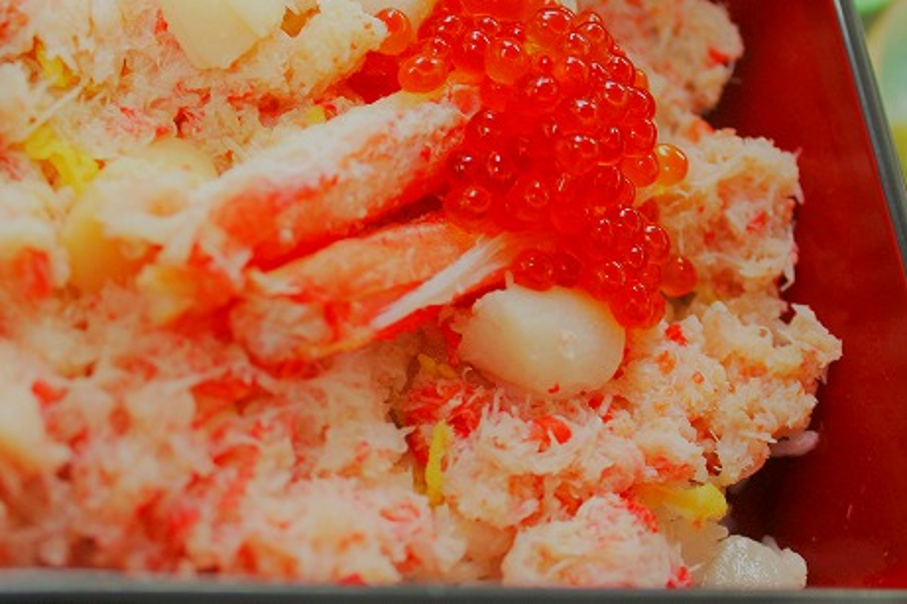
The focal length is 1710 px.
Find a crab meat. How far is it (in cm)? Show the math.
Location: (319, 183)
Edge pixels: (162, 258), (469, 113)
Span in the image = √((469 − 162)² + (258 − 113)²) = 340 px
Real span ≈ 4.9 cm
Distance from the camera = focal length × real span ÷ span in the image = 1710 × 4.9 ÷ 340 = 24.6 cm
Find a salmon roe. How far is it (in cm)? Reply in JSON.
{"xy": [544, 136], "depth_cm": 26.4}
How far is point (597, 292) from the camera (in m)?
0.26
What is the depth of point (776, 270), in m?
0.29
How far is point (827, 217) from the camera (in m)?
0.29
